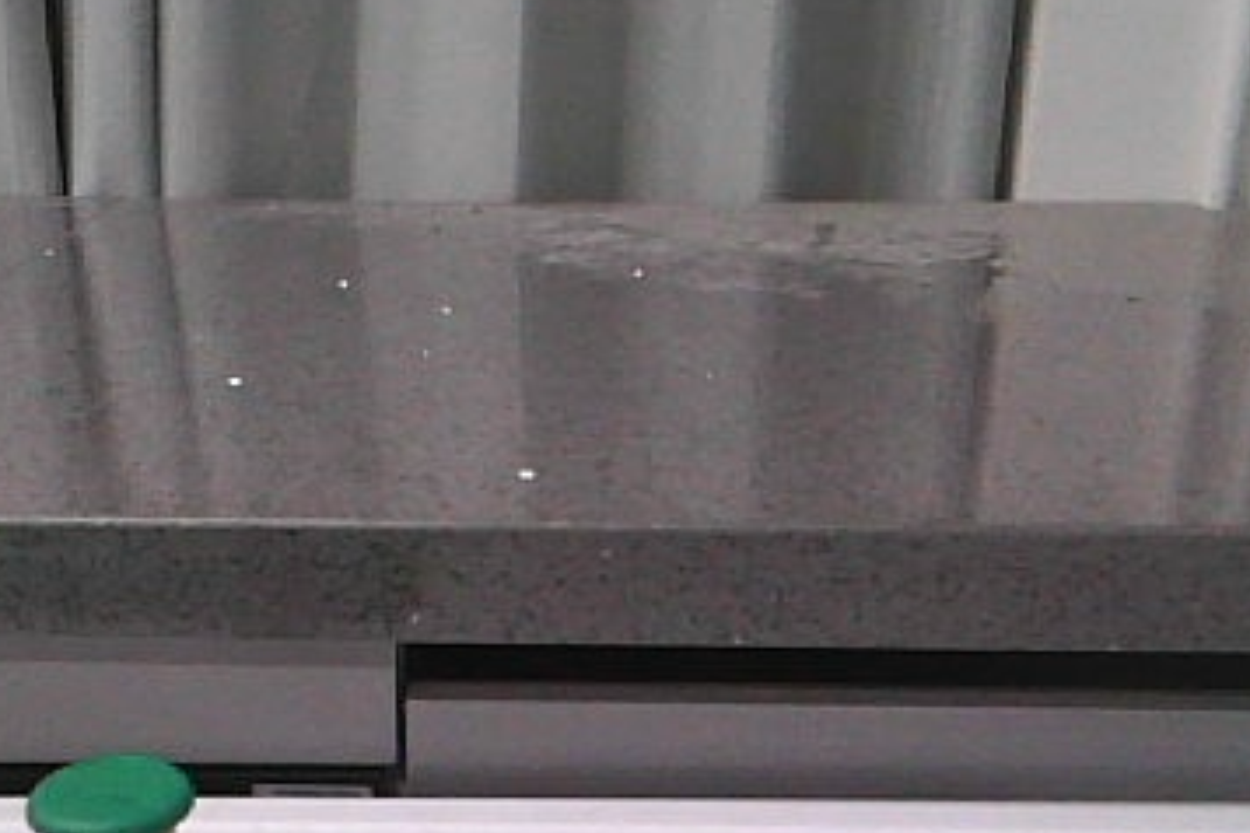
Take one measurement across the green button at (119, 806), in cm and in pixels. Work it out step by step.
Physical size ≈ 3.7 cm
Opposite edges: (29, 806), (190, 806)
Size in pixels = 190 − 29 = 161 px
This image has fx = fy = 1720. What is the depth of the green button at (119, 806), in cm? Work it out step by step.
Distance from the camera = focal length × physical size / size in pixels = 1720 × 3.7 / 161 = 39.5 cm
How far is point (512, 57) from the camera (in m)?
1.065
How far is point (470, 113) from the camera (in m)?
1.096
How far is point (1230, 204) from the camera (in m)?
1.075
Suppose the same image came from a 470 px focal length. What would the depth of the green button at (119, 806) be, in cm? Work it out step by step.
Distance from the camera = focal length × physical size / size in pixels = 470 × 3.7 / 161 = 10.8 cm
